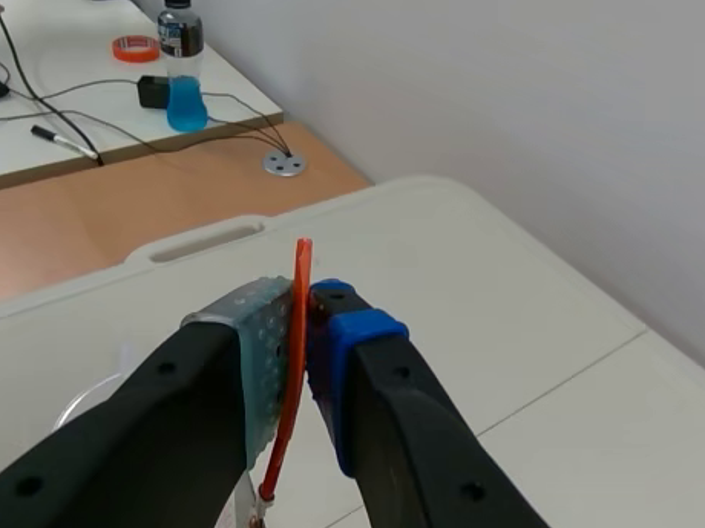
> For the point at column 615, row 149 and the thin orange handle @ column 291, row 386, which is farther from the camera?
point at column 615, row 149
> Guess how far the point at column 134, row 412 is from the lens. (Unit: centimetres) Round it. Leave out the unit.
8
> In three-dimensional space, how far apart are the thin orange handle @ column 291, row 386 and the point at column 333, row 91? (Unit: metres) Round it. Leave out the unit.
0.94
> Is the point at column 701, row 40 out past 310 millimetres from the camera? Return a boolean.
true
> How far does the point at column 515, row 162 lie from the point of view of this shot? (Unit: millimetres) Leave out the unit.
747
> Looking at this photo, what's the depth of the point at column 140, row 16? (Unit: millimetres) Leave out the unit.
1392
